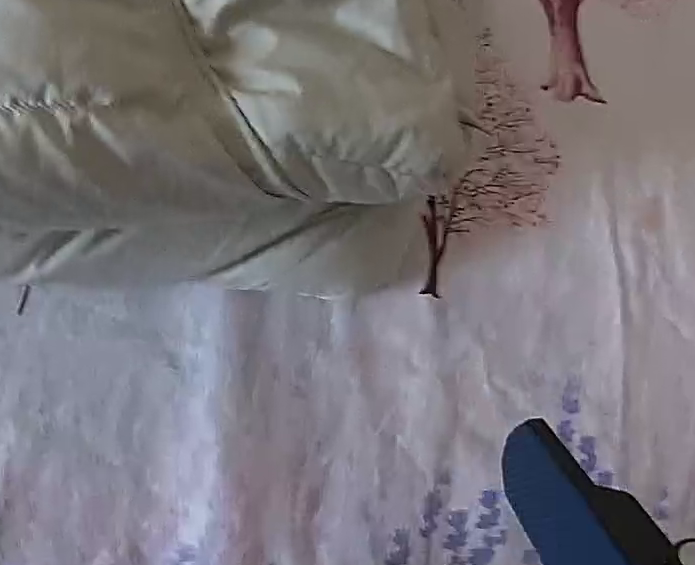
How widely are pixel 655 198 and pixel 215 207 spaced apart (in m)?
0.230

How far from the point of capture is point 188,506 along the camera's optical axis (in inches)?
8.34

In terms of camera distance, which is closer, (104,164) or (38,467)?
(104,164)

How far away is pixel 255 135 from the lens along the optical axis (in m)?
0.150

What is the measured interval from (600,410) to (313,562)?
13.2 cm

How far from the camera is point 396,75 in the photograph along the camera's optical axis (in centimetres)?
15.6

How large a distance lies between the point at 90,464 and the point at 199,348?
6.2 centimetres

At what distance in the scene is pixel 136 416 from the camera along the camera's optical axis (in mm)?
220

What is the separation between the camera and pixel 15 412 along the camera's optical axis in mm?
210

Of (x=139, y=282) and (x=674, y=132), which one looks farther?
(x=674, y=132)

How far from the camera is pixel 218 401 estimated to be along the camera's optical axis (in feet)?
0.741

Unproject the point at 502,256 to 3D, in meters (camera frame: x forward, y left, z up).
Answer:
(0.263, -0.068, 0.011)

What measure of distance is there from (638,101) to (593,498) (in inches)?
11.22

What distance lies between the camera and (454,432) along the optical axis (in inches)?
9.19

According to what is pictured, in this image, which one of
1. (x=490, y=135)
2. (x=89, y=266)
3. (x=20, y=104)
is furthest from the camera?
(x=490, y=135)

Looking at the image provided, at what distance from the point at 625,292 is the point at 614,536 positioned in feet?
0.686

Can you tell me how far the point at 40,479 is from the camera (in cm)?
20.5

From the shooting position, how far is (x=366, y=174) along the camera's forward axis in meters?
0.164

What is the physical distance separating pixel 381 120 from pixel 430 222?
0.114 meters

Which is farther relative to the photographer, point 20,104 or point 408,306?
point 408,306

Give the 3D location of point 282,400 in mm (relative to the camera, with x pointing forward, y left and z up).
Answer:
(229, 24, -45)

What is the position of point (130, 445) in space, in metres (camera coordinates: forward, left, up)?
(0.216, 0.080, -0.063)

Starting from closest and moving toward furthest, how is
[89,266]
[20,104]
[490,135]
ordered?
[20,104]
[89,266]
[490,135]
